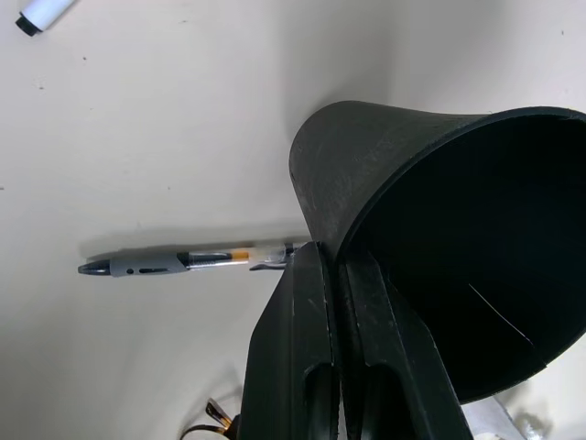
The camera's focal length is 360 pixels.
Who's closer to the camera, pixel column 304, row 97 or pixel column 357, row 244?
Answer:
pixel column 357, row 244
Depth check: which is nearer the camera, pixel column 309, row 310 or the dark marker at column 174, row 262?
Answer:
pixel column 309, row 310
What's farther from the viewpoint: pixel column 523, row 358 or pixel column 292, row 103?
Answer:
pixel column 292, row 103
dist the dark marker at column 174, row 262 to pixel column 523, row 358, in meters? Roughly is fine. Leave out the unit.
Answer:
0.16
